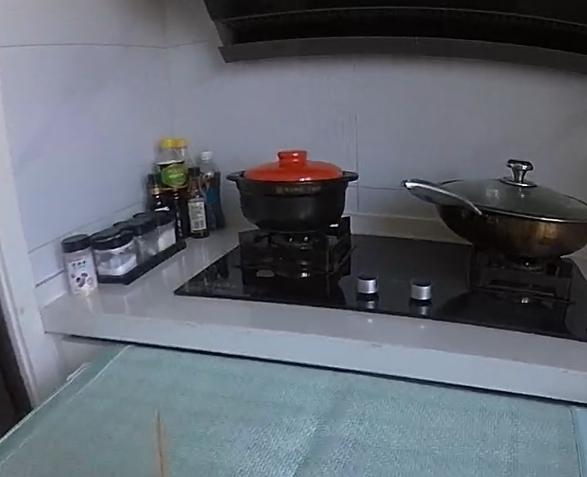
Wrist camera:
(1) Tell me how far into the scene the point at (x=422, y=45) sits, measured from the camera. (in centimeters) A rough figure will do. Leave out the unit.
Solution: 102
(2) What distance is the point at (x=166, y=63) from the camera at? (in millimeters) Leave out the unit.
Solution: 1283
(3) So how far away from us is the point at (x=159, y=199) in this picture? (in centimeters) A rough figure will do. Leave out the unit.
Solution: 120
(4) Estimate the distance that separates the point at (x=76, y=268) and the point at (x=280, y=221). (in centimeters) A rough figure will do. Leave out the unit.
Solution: 39
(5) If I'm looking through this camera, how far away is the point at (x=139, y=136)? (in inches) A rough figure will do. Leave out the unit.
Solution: 47
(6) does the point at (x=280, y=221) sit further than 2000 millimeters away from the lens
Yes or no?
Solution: No.
